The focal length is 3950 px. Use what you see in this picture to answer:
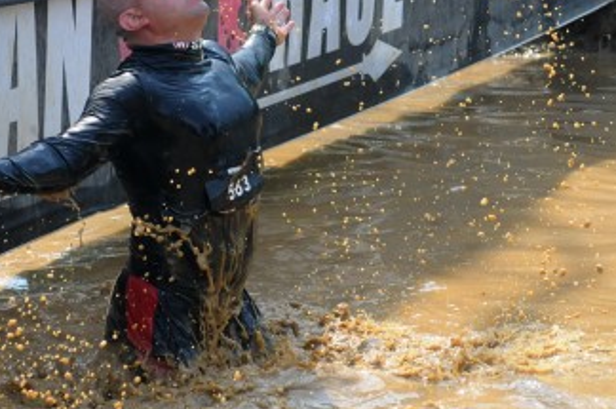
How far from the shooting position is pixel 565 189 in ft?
51.7

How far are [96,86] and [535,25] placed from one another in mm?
6666

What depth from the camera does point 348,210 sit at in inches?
600

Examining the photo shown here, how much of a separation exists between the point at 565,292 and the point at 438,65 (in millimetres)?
4012

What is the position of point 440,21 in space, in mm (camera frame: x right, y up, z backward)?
(568, 784, -16945)

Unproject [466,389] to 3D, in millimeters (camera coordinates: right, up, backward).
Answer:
(447, -519, -11120)

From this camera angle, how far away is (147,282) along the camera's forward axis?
11448mm

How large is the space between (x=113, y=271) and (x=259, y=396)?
274 cm

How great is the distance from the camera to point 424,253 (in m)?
14.1

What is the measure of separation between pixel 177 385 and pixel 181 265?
377mm

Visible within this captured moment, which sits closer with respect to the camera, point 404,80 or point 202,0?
point 202,0

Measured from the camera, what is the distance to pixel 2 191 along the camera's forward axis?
1042cm

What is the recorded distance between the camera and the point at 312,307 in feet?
42.4

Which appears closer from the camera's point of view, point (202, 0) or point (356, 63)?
point (202, 0)

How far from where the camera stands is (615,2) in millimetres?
21211

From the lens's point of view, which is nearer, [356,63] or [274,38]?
[274,38]

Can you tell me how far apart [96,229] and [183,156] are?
3607 millimetres

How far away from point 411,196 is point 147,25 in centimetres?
436

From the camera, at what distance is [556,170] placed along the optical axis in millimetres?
16331

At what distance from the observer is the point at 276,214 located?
1513 centimetres

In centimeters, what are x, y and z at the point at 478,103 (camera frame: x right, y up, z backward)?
(81, 48, -1875)
